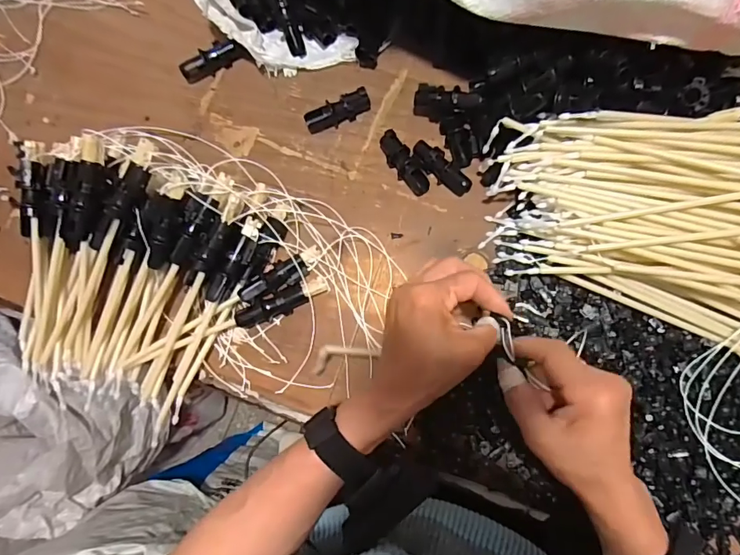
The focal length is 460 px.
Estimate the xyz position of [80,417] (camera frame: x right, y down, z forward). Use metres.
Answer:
(-0.372, 0.184, 0.618)

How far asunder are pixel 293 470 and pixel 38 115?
0.488 meters

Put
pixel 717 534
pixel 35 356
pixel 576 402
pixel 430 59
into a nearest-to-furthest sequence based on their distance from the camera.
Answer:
pixel 576 402, pixel 717 534, pixel 35 356, pixel 430 59

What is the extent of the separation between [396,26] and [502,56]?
0.414ft

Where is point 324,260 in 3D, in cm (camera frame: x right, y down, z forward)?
(-4.1, -1.5, 45.0)

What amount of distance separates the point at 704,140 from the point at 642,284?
126mm

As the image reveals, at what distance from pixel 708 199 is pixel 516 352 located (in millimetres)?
206

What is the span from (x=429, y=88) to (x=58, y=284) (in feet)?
1.268

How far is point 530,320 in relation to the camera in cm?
40.5

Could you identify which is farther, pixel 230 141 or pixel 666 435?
pixel 230 141

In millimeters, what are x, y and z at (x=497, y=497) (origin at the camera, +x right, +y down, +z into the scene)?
(110, 189, 373)

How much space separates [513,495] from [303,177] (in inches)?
14.14

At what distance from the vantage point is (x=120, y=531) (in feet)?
1.900

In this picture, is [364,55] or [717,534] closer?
[717,534]

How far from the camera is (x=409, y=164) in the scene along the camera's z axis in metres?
0.446

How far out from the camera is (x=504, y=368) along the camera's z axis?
312 millimetres

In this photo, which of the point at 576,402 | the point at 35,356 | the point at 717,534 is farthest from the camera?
the point at 35,356

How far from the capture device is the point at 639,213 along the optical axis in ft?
1.198

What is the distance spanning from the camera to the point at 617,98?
0.395 meters

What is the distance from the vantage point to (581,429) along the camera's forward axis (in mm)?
272

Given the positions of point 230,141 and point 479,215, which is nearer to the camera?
point 479,215

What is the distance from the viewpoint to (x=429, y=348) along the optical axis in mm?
294

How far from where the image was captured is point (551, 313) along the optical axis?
409mm
